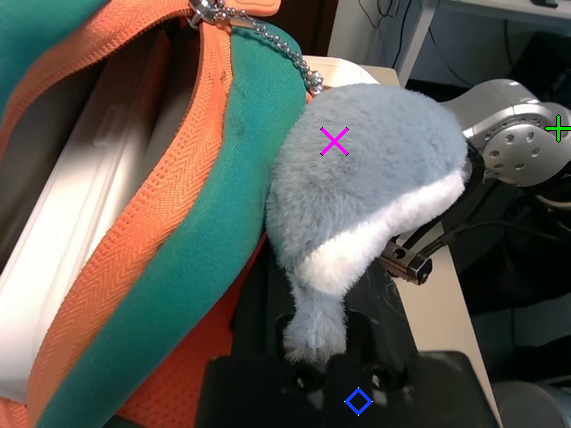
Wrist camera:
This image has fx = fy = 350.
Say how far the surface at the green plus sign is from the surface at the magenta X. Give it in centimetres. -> 21.4
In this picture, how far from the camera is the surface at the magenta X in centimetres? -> 8.8
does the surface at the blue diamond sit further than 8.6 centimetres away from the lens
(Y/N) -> N.
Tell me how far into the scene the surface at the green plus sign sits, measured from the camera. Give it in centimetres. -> 22.4
